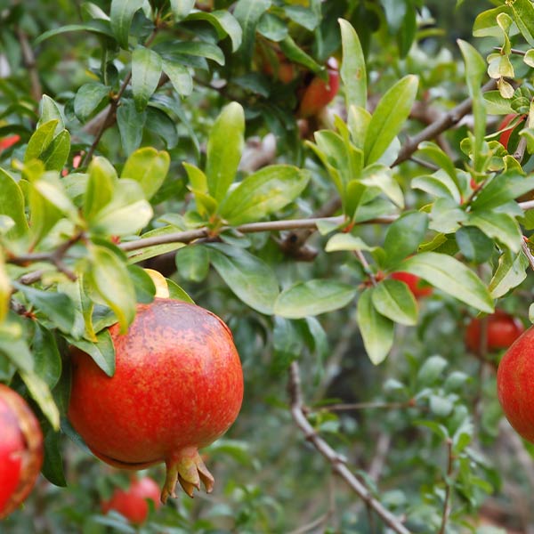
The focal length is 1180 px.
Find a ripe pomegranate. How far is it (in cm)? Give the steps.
Location: (161, 392)
Edges: (122, 466), (202, 308)
Span in pixels = sqrt((202 - 122)**2 + (466 - 308)**2) = 177 px
Actual span ~ 8.8 cm
Depth = focal length * actual span / span in pixels = 1180 * 8.8 / 177 = 58.7 cm
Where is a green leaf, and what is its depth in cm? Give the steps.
Location: (224, 149)
Edges: (215, 198), (234, 102)
Span in pixels = sqrt((234 - 215)**2 + (198 - 102)**2) = 98 px
Actual span ~ 4.7 cm
Depth = focal length * actual span / span in pixels = 1180 * 4.7 / 98 = 56.6 cm
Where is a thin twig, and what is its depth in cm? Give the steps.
Location: (332, 454)
Edges: (289, 368), (398, 532)
Span in pixels = sqrt((398 - 289)**2 + (532 - 368)**2) = 197 px
Actual span ~ 17.2 cm
Depth = focal length * actual span / span in pixels = 1180 * 17.2 / 197 = 103.0 cm
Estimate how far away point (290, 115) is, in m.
0.913
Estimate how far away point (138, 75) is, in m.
0.695
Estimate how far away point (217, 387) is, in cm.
58.5
